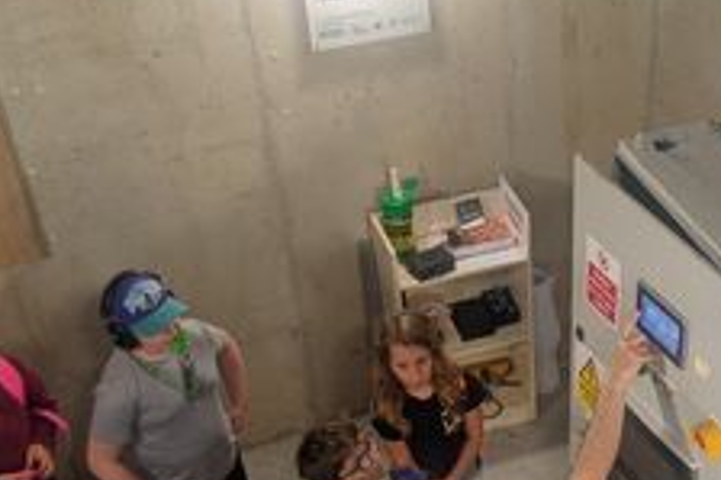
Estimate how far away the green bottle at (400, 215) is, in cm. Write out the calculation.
Endpoints: (399, 170), (392, 245)
Actual size ≈ 26.9 cm
Size in pixels = √((399 - 392)² + (245 - 170)²) = 75 px
Focal length ≈ 1210 px
Depth = focal length · actual size / size in pixels = 1210 · 26.9 / 75 = 434.0 cm
